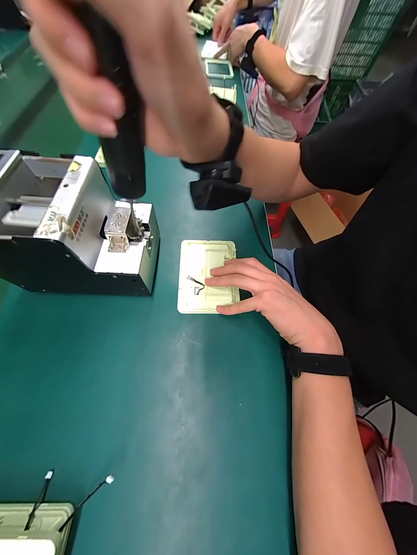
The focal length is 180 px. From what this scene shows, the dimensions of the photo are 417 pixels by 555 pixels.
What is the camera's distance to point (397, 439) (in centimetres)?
44.4

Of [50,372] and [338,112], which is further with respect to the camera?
[338,112]

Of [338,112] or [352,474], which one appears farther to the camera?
[338,112]

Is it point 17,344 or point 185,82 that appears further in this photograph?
point 17,344

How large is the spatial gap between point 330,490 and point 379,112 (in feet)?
1.265

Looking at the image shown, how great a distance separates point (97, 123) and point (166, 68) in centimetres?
5.7

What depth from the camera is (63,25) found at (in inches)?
3.45

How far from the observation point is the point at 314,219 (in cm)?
97.8

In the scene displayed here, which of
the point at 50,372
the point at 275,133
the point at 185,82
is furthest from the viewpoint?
the point at 275,133

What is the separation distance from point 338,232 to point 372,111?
887 millimetres

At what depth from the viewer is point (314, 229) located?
3.246 feet

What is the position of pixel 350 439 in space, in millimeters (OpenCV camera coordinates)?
(137, 156, 178)

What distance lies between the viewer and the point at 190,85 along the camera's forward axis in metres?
0.113

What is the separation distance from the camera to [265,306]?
24.0 cm

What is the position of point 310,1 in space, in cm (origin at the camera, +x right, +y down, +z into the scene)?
(25.2, -68.3, 45.7)

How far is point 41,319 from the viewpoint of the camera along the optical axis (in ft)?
0.940

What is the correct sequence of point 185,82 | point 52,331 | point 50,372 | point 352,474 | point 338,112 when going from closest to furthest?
point 185,82 → point 352,474 → point 50,372 → point 52,331 → point 338,112

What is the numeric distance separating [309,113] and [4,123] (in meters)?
1.027

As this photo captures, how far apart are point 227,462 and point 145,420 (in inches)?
4.40

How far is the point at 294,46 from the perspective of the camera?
1.675 ft

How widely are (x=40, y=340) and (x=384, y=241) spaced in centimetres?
51.5

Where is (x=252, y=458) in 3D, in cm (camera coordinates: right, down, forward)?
(5.4, 22.2, 22.6)

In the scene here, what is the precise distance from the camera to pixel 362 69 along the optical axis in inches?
55.01
